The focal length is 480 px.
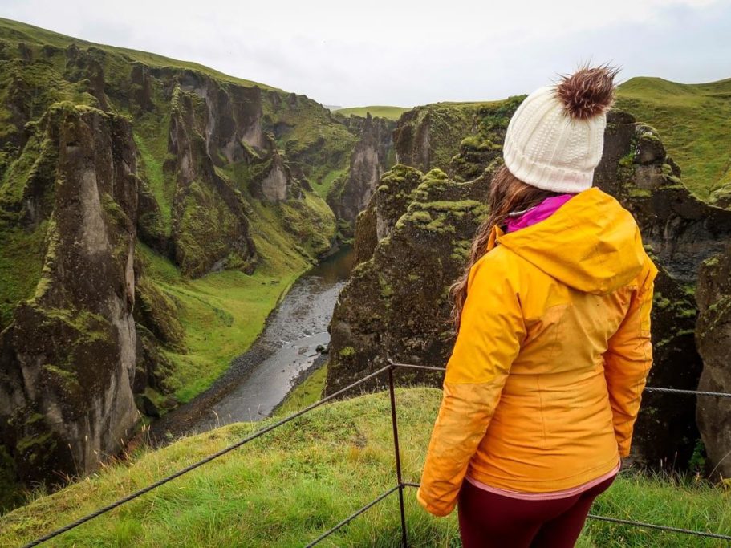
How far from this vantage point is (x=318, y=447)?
8.64 m

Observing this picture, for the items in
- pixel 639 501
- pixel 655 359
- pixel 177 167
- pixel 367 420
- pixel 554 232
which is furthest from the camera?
pixel 177 167

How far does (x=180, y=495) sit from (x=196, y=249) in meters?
59.9

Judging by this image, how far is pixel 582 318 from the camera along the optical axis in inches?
92.1

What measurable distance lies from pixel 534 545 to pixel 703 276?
11368 millimetres

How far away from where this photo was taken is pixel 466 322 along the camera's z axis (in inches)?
93.1

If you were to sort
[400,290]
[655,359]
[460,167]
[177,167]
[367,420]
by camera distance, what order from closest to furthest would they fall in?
[367,420], [655,359], [400,290], [460,167], [177,167]

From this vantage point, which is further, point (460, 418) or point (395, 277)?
point (395, 277)

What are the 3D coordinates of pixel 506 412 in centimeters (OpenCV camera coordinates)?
(71, 70, 242)

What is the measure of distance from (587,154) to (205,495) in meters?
5.61

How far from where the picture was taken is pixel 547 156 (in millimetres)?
2481

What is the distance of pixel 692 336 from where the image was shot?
1311 centimetres

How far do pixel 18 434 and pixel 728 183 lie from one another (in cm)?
3200

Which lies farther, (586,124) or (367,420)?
(367,420)

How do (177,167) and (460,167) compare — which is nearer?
(460,167)

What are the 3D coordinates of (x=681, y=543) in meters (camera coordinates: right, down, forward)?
(2.91, 2.48, 4.43)

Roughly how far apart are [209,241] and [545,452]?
6799 cm

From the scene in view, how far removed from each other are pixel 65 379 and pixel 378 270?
1723 centimetres

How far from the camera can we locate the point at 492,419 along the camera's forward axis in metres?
2.51

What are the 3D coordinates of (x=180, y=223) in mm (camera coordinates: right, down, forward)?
(-24771, -6754, 63377)

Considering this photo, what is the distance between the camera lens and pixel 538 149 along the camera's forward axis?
2496mm

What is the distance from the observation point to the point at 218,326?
4953 cm

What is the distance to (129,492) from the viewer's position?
24.9 ft
